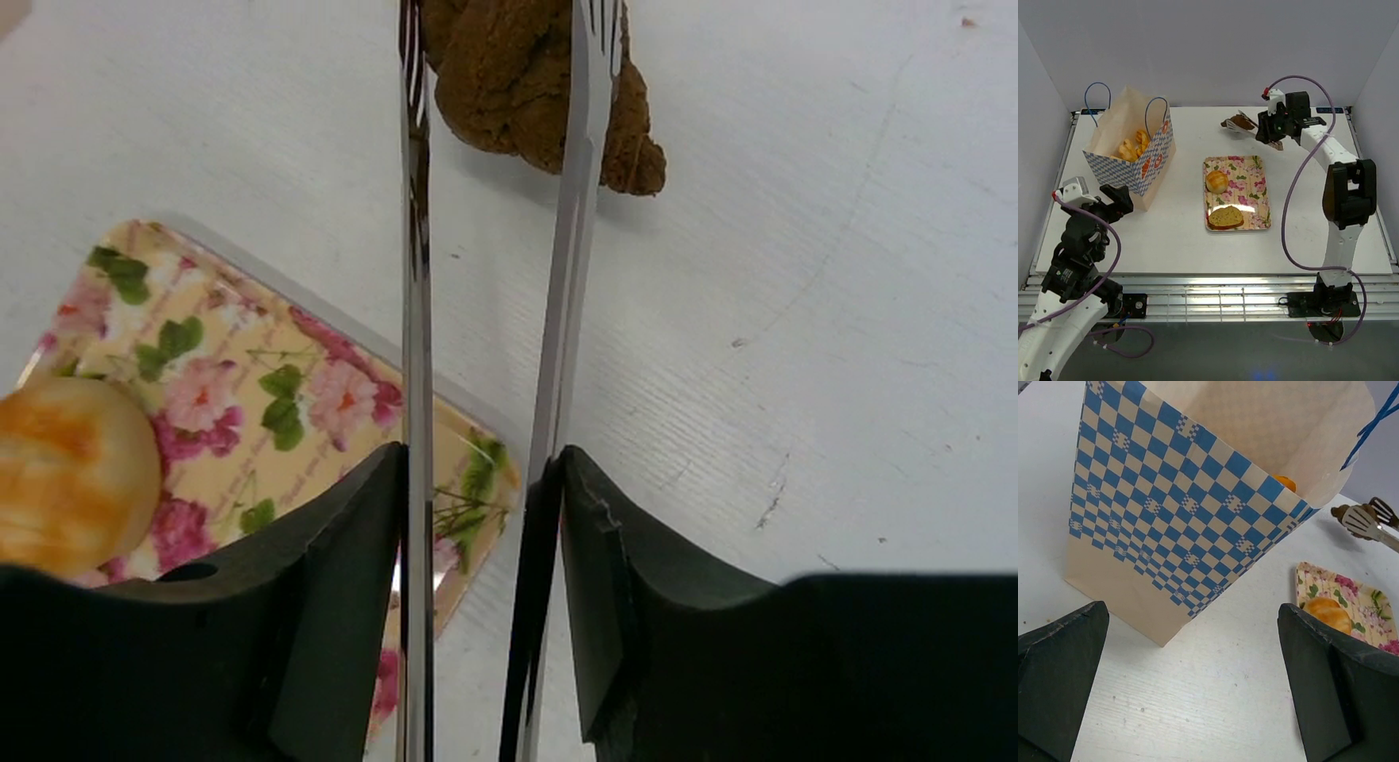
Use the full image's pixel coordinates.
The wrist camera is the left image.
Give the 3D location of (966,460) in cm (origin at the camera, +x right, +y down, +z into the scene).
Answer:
(18.2, 2.8, 24.6)

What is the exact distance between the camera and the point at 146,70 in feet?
0.93

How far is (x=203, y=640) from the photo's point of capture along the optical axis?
0.161 ft

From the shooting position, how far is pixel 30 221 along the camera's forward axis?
28.7 cm

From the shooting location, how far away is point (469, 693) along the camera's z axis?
26.4 centimetres

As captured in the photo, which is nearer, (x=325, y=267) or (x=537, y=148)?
(x=537, y=148)

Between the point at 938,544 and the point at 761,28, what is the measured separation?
0.731 feet

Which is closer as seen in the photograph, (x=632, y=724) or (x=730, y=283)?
(x=632, y=724)

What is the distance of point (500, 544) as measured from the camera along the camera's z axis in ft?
0.86

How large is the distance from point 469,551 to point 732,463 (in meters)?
0.11

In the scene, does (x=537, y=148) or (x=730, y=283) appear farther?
(x=730, y=283)

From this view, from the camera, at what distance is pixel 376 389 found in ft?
0.87

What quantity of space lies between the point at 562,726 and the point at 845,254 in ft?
0.75

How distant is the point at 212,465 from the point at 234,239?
0.10 meters

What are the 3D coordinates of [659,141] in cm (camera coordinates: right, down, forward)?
(6.3, -10.5, 25.9)

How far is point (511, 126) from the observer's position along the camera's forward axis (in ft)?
0.62

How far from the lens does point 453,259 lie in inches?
10.52

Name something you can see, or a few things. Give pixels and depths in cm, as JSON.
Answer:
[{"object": "bun", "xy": [64, 467], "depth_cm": 23.2}, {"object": "floral tray", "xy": [287, 381], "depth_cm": 27.0}]
